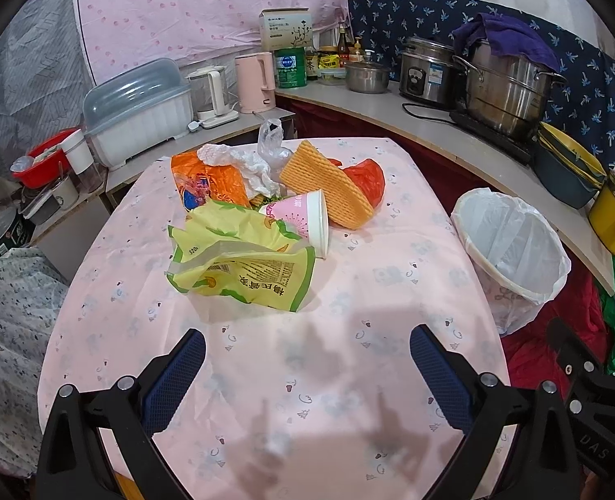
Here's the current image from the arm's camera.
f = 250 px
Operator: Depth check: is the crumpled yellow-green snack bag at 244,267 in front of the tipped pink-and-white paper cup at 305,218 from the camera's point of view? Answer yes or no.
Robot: yes
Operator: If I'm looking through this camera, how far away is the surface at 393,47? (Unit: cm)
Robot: Estimated at 90.2 centimeters.
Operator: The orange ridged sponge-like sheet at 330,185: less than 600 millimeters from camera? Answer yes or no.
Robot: yes
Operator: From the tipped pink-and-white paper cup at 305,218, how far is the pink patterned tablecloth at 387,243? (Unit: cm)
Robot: Around 11.9 centimeters.
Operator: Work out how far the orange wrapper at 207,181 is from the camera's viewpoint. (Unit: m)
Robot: About 0.328 meters from the camera.
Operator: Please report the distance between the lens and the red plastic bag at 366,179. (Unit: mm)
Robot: Around 347 millimeters.
